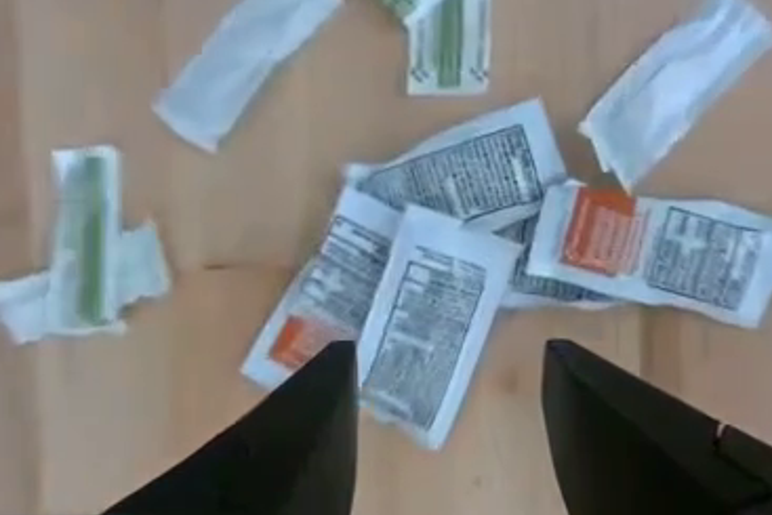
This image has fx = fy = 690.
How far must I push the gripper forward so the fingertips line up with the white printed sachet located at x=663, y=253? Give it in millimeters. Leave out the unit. 71
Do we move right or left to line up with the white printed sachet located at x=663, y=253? right
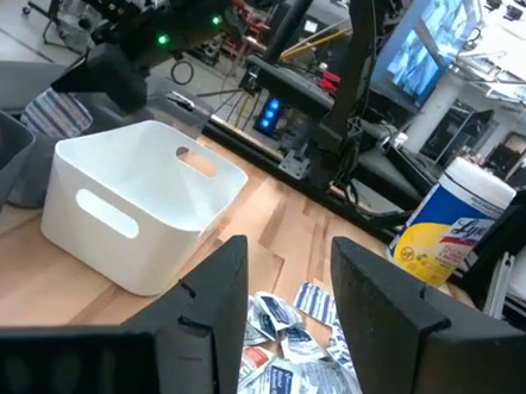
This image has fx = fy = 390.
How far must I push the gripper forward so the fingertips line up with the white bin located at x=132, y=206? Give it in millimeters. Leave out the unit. 171
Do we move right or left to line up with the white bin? left
